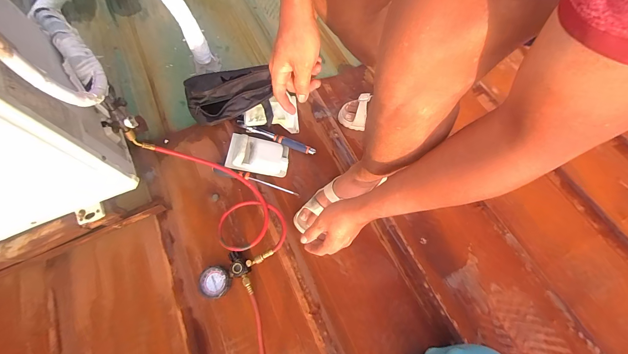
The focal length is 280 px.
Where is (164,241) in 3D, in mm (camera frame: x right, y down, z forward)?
(-369, 159, 692)

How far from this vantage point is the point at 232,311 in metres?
0.640

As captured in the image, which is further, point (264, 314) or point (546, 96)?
point (264, 314)

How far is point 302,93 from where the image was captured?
436 millimetres

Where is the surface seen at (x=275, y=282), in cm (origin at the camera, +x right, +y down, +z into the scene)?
(-9.5, 25.7, 68.7)

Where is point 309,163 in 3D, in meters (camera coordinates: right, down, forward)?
(-0.013, -0.039, 0.821)

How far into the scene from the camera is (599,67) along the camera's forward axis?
168 mm

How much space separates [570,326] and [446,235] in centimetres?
31.6

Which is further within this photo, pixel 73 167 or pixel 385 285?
pixel 385 285

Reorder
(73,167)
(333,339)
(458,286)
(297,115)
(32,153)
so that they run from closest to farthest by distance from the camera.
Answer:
(32,153)
(73,167)
(333,339)
(458,286)
(297,115)

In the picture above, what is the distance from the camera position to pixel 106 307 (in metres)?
0.644

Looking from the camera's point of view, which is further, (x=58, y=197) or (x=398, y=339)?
(x=398, y=339)

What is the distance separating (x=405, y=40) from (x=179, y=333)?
2.350 ft

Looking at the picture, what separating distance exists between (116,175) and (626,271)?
3.998ft

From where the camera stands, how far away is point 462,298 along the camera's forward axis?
0.677 meters

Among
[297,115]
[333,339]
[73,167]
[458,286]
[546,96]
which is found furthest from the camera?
[297,115]

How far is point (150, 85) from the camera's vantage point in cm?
95.4

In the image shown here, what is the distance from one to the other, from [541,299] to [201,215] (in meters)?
0.866

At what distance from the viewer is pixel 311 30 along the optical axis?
1.258 feet

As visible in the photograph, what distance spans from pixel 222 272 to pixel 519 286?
28.33 inches

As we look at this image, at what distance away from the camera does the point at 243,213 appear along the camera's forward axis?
29.01 inches

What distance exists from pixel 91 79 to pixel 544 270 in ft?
3.546

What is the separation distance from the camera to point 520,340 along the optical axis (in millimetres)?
646
